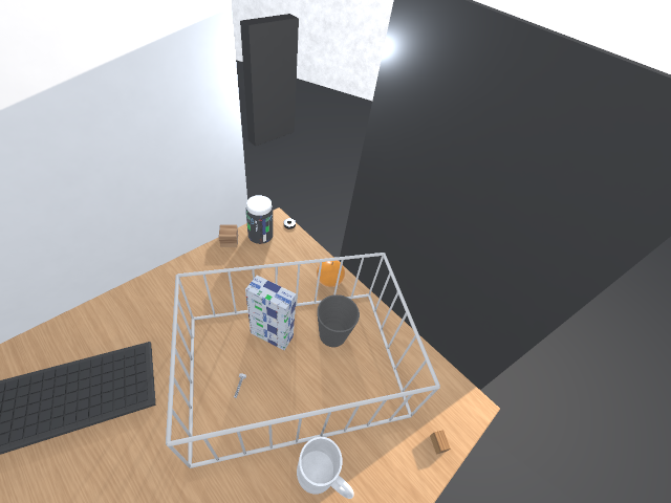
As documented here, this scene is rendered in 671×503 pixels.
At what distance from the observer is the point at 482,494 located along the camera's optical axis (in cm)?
133.3

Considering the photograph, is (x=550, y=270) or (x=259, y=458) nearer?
(x=259, y=458)

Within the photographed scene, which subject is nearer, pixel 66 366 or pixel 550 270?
pixel 66 366

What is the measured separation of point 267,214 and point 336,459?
21.66 inches

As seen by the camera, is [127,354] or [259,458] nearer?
[259,458]

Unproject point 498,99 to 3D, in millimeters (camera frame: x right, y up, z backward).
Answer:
(367, 343, -792)

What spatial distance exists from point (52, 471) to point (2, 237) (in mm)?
499

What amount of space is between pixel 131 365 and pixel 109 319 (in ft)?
0.451

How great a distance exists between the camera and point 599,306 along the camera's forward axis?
6.597 feet

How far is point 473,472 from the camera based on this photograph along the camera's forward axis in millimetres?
1378

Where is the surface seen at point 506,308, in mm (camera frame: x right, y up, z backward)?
(510, -170, -1048)

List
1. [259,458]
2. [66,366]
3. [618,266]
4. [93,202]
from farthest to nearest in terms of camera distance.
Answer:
[93,202] > [618,266] > [66,366] > [259,458]

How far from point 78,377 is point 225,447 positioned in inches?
12.12

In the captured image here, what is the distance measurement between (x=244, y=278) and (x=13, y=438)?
486 millimetres

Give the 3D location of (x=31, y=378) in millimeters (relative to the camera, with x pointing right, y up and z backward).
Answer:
(-557, -234, -647)

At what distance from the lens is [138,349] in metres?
0.703

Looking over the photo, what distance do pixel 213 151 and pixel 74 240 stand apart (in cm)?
41.3

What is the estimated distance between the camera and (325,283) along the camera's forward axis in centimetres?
84.5

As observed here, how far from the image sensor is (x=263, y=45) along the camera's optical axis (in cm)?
214.5

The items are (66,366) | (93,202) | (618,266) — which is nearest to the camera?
(66,366)

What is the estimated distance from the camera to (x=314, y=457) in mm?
630

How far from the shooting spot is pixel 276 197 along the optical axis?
226.7 cm

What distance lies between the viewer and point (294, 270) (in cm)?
89.9
